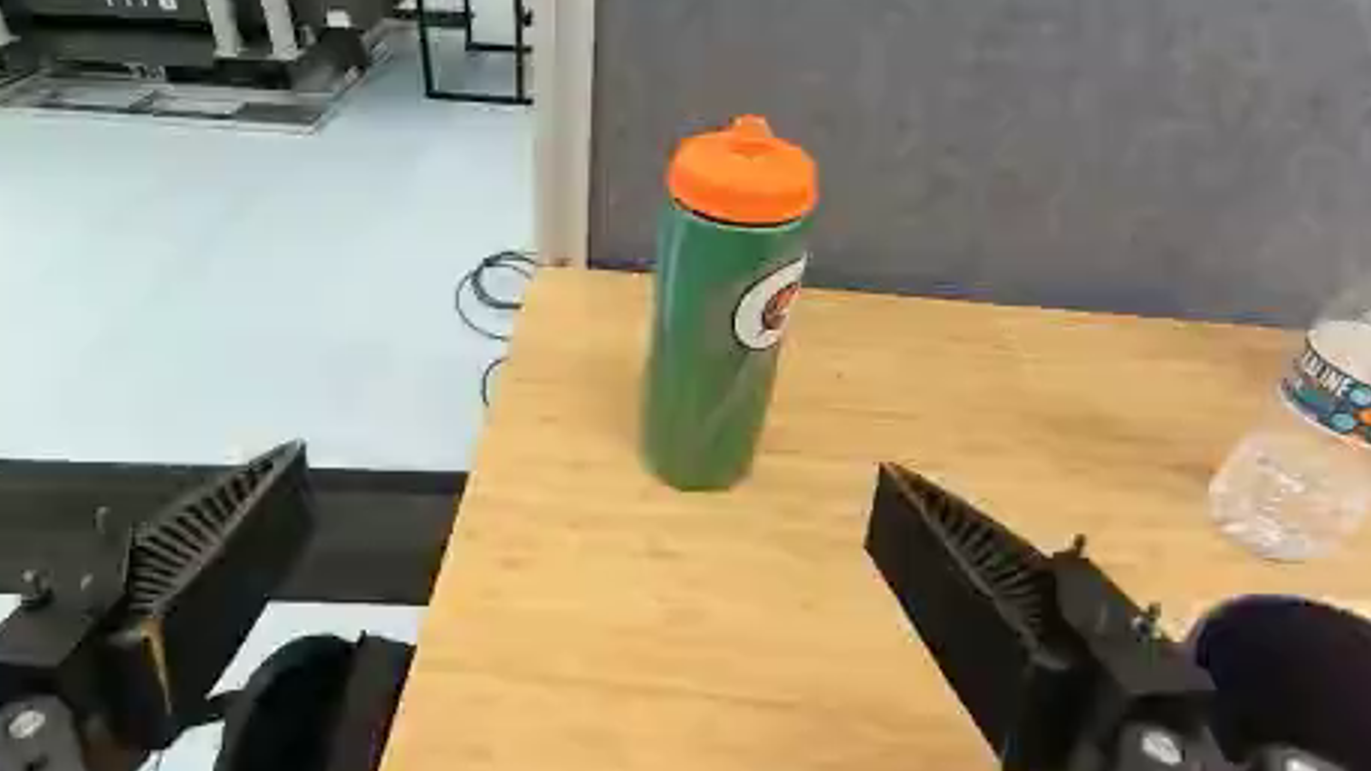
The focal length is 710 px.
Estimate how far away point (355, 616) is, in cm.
112.0
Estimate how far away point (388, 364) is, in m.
1.62
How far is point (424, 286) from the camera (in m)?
1.87
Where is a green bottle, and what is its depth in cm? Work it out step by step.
Position in the image: (736, 214)
Endpoints: (654, 294), (788, 312)
Span in the image = √((788 - 654)² + (312 - 294)²) = 135 px
True span ≈ 6.7 cm
Distance = focal length × true span / span in the image = 710 × 6.7 / 135 = 35.2 cm
